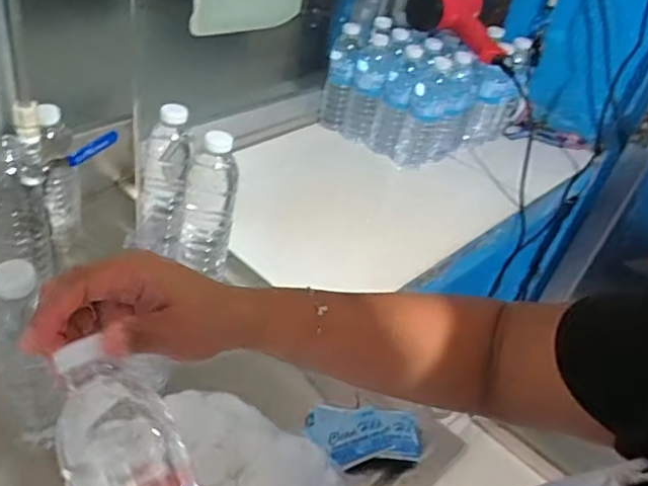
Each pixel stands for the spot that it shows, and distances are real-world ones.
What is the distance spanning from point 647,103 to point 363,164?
0.546 meters

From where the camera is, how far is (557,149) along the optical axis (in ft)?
4.307

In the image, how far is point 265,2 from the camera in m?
0.942

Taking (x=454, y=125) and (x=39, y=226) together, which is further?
(x=454, y=125)

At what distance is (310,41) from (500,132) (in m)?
0.439

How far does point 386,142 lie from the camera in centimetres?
113.2

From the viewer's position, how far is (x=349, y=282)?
1250 millimetres

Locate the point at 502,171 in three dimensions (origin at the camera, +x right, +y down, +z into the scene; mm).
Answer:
(328, -134, 1147)

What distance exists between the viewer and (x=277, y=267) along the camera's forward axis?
1.222 meters

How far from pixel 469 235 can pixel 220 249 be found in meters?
0.645

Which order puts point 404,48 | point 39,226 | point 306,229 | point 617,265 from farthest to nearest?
1. point 617,265
2. point 306,229
3. point 404,48
4. point 39,226

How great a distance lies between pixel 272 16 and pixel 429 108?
313mm

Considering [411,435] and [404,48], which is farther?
[404,48]

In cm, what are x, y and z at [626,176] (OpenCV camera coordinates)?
(59.2, -13.3, 125.6)

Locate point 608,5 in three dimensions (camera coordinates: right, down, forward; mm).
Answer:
(541, -461, 1214)

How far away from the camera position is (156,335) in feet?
0.971

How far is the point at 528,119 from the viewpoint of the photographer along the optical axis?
4.409 ft

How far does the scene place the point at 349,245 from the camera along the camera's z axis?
1.211 metres

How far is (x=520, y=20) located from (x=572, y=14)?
9.3 centimetres

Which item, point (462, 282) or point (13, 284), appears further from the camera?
point (462, 282)

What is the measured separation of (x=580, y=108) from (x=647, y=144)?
156 mm

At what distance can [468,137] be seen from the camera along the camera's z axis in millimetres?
1226

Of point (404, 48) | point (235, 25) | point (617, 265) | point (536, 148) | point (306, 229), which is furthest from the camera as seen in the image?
point (617, 265)
